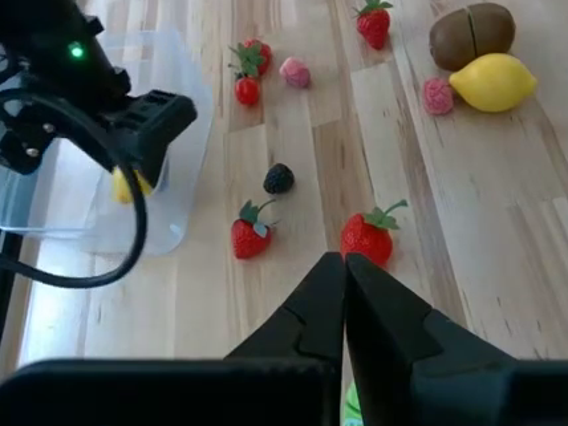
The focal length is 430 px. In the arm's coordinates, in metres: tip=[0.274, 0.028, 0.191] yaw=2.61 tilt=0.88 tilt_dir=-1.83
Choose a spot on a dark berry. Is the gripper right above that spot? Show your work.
Dark berry: pixel (278, 178)
Going straight down, the gripper lands at: (423, 365)
Offset right in the picture ≈ -0.095 m
Offset up in the picture ≈ 0.145 m
Picture right, in the arm's axes = (cos(yaw), sin(yaw)) = (cos(2.61), sin(2.61)) = (-0.862, 0.507)
Picture up, in the arm's axes = (-sin(yaw), cos(yaw)) = (-0.507, -0.862)
Move = offset right × picture right + offset up × picture up = -0.095 × (-0.862, 0.507) + 0.145 × (-0.507, -0.862) = (0.008, -0.173) m
New position = tip + move = (0.274, 0.028) + (0.008, -0.173) = (0.282, -0.145) m
Length of the move = √(0.008² + (-0.173)²) = 0.173 m
Lined up (within 0.02 m)? 0.173 ≥ 0.02, so no
